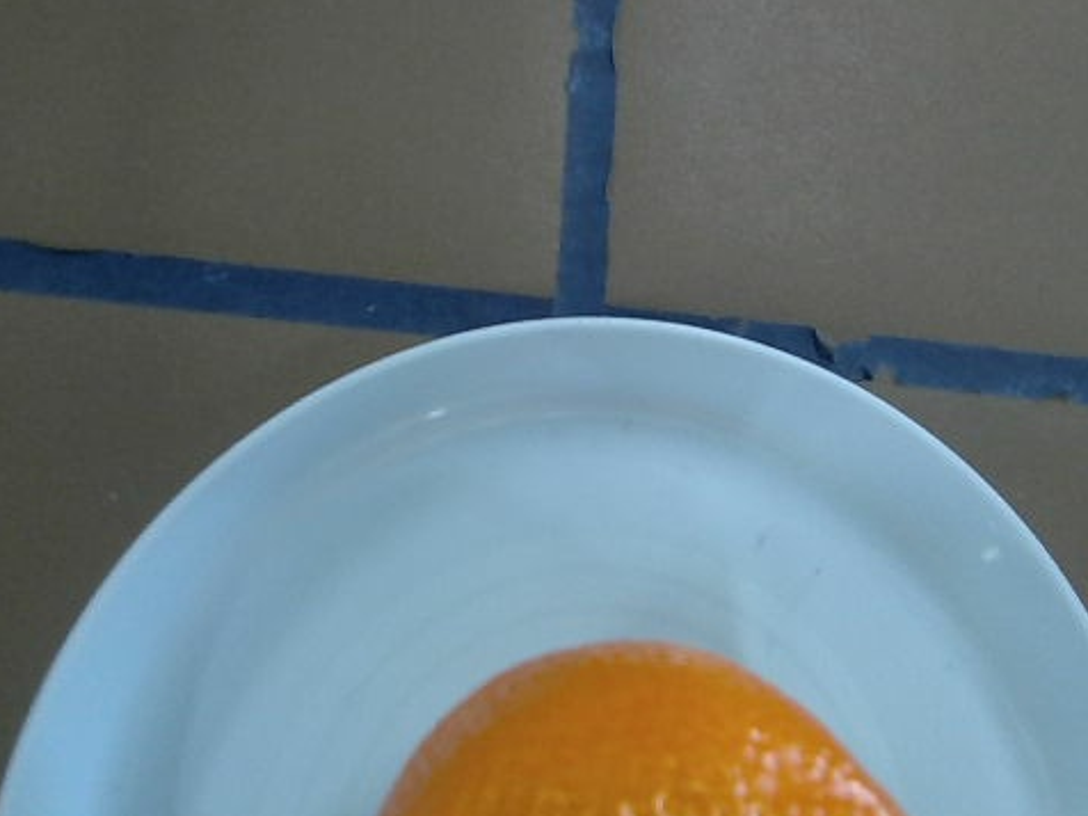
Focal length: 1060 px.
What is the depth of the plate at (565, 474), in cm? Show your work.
Real span ≈ 16.7 cm
Edges: (85, 611), (1084, 611)
Apparent span = 1084 - 85 = 999 px
Distance from the camera = focal length × real span / apparent span = 1060 × 16.7 / 999 = 17.7 cm
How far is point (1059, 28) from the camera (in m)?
0.232
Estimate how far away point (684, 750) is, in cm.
14.6
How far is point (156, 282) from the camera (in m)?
0.196
